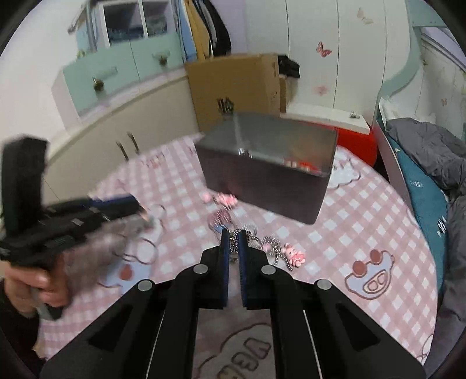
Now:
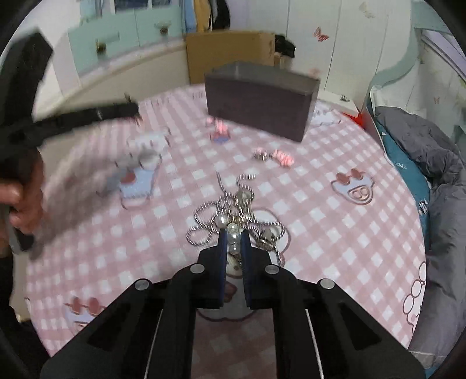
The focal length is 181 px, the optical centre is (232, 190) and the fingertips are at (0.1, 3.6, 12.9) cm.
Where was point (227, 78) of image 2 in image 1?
[220, 150]
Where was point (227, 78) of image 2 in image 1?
[220, 149]
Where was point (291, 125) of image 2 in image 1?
[303, 207]
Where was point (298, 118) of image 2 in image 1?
[311, 201]
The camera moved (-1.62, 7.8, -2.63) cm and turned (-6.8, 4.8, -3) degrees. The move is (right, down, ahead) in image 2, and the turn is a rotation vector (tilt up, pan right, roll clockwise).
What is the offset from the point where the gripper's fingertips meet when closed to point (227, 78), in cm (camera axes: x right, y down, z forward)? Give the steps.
Match in image 1: (220, 150)
Lens distortion: too large to triangulate
Depth ≈ 19.2 cm
Right of the camera ≈ -0.6 cm
Down from the camera ≈ -13.8 cm
Offset = (right, down, depth) - fingertips = (-0.6, -13.8, 19.2) - (0.1, 3.6, 12.9) = (-0.7, -17.4, 6.3) cm
Is that point where the fingertips would close? no
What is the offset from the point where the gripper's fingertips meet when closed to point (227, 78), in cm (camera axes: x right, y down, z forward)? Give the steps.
Match in image 1: (220, 149)
Lens distortion: too large to triangulate
Depth ≈ 19.1 cm
Right of the camera ≈ -0.6 cm
Down from the camera ≈ -13.7 cm
Offset = (right, down, depth) - fingertips = (-0.6, -13.7, 19.1) - (0.1, 3.6, 12.9) = (-0.7, -17.3, 6.2) cm
Is that point where the fingertips would close? no
